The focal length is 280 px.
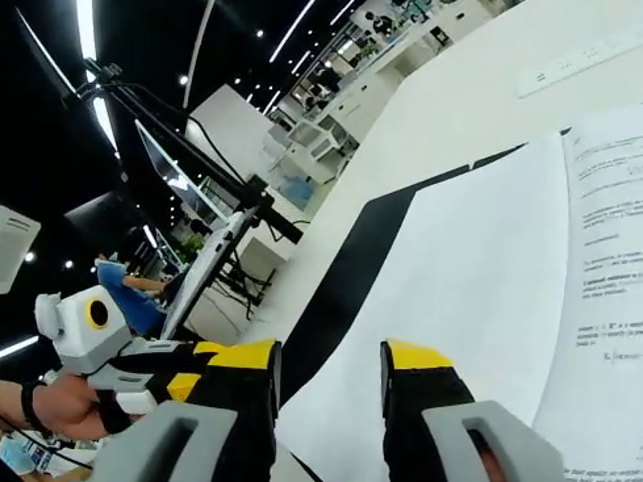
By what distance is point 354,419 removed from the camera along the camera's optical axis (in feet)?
0.544

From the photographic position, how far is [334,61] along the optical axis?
4.620 meters

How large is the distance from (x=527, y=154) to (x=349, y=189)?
14.64 inches

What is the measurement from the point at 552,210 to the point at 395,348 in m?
0.138

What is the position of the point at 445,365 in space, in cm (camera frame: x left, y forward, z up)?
(-4.5, 8.8, -4.7)

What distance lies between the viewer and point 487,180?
0.700 feet

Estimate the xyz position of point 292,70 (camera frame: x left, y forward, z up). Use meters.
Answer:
(0.588, 4.777, 3.396)

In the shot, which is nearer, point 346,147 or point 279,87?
point 346,147

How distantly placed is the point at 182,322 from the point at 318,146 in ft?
10.012

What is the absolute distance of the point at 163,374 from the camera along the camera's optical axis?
6.78 inches

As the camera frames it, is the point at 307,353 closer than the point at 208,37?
Yes

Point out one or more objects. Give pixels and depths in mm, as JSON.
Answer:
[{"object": "blank page", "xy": [472, 284], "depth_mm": 165}]

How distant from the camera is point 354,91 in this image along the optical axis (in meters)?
2.377

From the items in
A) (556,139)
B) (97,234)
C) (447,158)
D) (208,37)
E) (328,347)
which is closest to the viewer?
(556,139)

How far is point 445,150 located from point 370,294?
0.210 metres

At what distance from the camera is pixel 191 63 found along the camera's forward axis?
2.946m

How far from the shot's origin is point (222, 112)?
4.239 metres

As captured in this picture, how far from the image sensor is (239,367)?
8.5 cm
